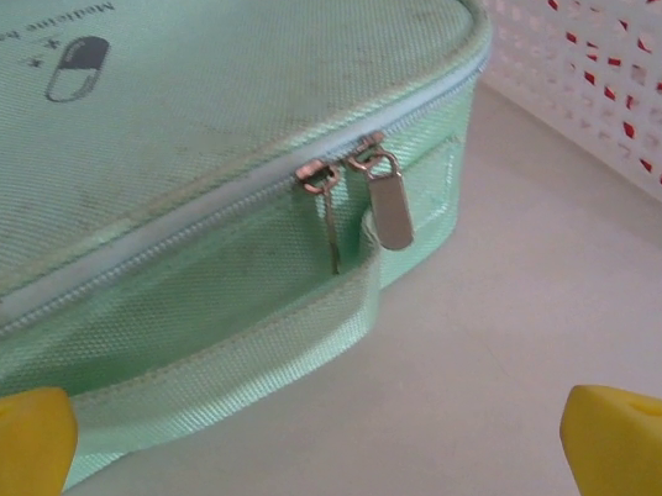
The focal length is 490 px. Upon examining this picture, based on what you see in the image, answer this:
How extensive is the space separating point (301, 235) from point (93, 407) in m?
0.066

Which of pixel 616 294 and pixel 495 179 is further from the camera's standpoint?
pixel 495 179

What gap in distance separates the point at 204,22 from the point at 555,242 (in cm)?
16.4

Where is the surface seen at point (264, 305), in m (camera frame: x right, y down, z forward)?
(-0.018, 0.015, 0.130)

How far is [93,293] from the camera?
103 millimetres

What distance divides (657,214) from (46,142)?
232 mm

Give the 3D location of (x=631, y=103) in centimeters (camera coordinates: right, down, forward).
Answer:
(11.2, -5.4, 18.4)

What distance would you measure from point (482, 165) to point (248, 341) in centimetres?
16.1

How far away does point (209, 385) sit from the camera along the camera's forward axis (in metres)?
0.126

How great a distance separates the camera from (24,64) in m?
0.167

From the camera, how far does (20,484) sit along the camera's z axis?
79 millimetres

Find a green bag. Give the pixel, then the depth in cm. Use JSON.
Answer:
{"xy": [159, 121], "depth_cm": 13.4}

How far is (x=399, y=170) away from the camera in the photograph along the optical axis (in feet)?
0.442

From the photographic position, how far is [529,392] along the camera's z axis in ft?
0.541

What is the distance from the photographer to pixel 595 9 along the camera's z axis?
0.563 feet

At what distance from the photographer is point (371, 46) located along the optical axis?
0.482ft

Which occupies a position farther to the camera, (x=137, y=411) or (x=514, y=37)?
(x=514, y=37)

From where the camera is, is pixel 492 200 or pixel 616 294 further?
pixel 492 200
